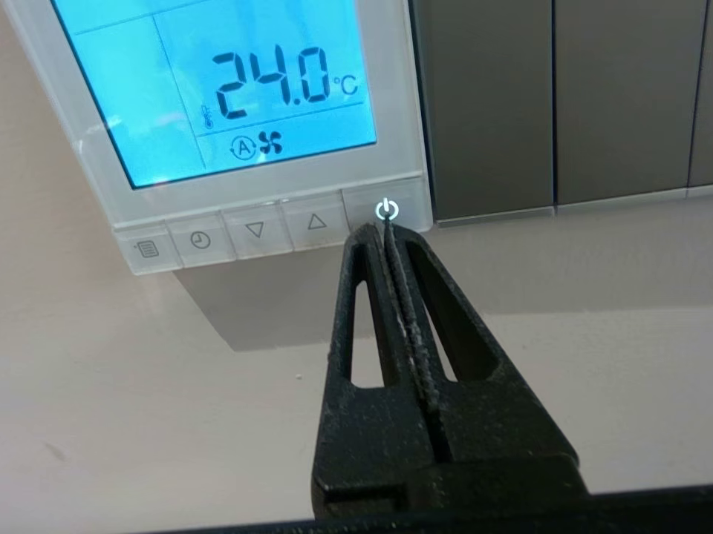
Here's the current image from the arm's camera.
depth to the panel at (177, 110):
4.2 inches
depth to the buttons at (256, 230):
4.8 inches
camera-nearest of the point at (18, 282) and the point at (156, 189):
the point at (156, 189)
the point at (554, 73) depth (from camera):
4.1 inches
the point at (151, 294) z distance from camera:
6.0 inches
